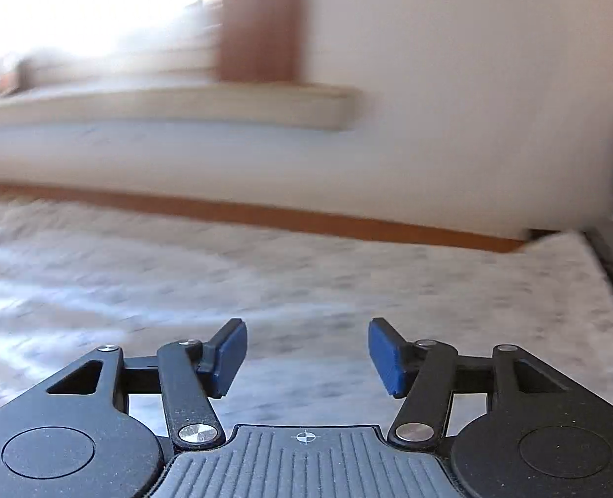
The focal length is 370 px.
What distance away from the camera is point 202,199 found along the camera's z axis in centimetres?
33.8

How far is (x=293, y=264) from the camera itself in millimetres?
259

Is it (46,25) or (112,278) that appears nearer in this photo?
(112,278)

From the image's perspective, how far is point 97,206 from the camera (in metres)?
0.323

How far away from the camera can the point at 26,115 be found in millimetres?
281

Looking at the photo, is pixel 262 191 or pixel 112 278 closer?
pixel 112 278

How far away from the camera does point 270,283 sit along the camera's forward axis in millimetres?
254

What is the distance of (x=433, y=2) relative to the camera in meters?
0.225

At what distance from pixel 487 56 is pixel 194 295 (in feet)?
0.938

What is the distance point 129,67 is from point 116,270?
216 millimetres

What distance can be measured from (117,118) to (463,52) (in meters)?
0.294

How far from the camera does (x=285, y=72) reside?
0.878 ft

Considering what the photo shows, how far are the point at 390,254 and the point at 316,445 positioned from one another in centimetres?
20.8

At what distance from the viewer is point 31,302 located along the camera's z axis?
214 millimetres

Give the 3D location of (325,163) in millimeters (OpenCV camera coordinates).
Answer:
(16, -73, 308)

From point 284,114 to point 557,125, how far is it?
9.29 inches

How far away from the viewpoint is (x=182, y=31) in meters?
0.284

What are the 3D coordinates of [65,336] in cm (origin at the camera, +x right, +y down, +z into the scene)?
(-15.5, 5.6, 19.6)

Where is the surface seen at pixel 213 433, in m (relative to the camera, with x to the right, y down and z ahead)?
(-0.018, 0.036, 0.063)

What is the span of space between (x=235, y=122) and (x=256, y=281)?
140 millimetres

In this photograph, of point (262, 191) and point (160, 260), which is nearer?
point (160, 260)
